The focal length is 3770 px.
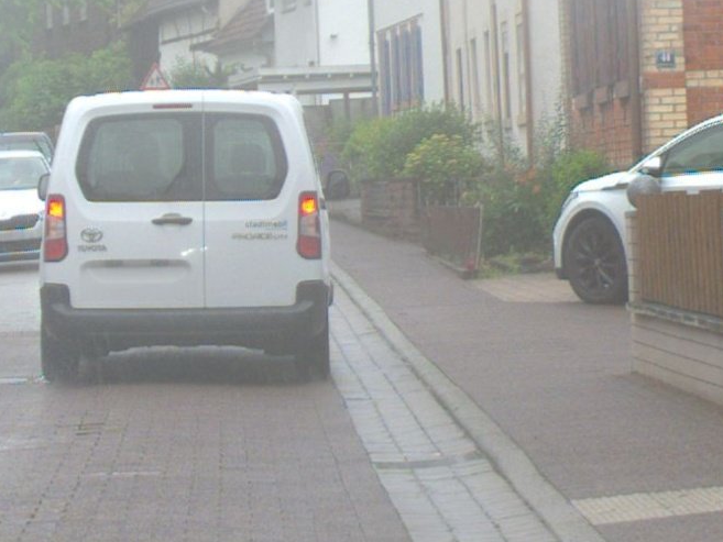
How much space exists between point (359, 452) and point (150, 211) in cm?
461

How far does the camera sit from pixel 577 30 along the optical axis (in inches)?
1966

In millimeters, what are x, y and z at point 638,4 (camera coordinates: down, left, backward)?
(-2857, -2983, -40703)

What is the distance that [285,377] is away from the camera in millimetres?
22448

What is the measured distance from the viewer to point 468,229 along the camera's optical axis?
42.2 meters

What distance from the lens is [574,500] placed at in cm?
1487

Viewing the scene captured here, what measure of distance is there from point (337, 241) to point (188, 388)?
1.24 meters

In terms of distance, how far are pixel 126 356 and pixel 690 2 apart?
1543 cm

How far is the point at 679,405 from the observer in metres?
18.9

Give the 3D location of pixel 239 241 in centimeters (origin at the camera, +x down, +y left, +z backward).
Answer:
(-18, 72, -2226)

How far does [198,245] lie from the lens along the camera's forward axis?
877 inches

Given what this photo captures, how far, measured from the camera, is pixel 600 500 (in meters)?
14.9

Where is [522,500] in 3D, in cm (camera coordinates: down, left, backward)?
(92, -64, -1525)

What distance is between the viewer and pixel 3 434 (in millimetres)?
19586

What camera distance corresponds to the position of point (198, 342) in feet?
75.3
